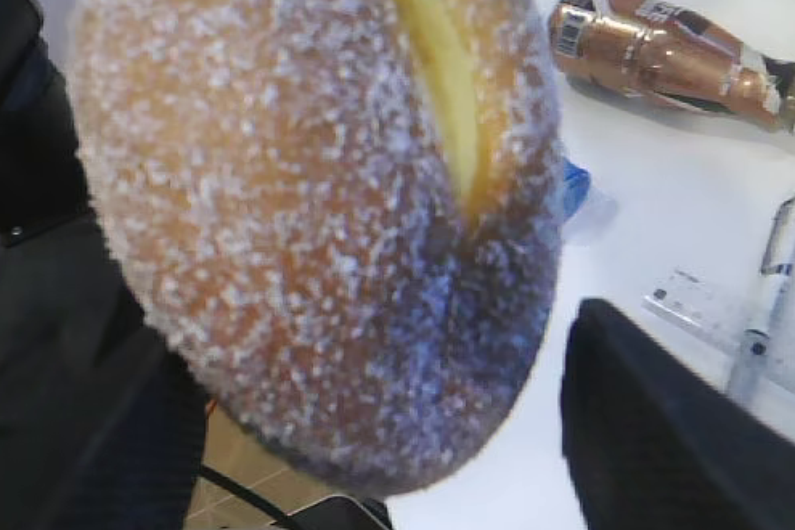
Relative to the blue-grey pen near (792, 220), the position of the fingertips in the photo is lower.
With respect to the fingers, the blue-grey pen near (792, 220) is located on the right.
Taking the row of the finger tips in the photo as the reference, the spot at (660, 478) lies below it.
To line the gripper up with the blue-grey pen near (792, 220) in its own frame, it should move 215 mm right and 123 mm down.
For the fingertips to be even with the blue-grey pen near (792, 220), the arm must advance 249 mm.
